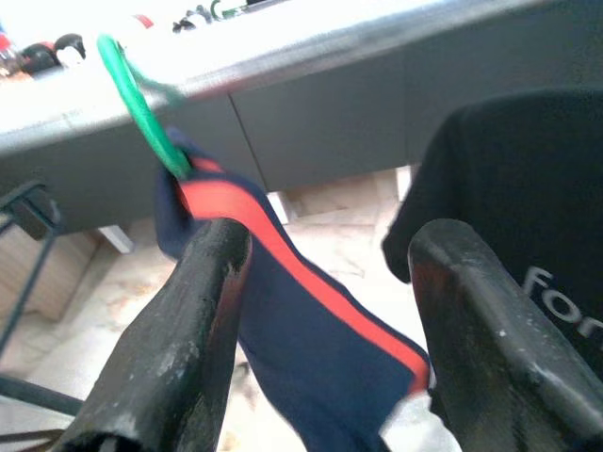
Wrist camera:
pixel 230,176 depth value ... 5 inches
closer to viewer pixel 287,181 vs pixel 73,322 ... Pixel 287,181
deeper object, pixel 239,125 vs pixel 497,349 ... Pixel 239,125
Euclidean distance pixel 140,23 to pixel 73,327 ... 36 inches
